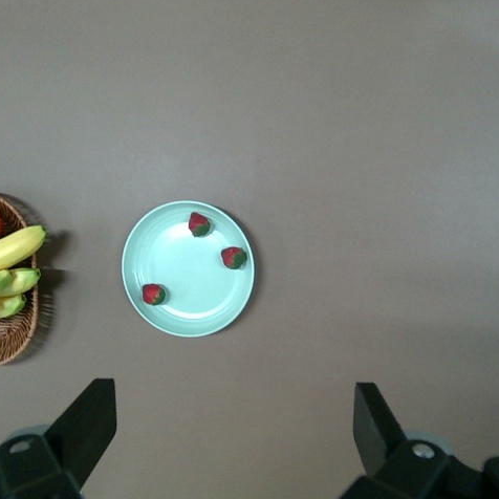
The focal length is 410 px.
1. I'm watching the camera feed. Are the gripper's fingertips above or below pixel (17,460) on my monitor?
above
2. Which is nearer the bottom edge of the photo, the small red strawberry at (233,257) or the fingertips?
the fingertips
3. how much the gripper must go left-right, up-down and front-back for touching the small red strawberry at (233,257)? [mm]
left by 29, up by 19, forward by 407
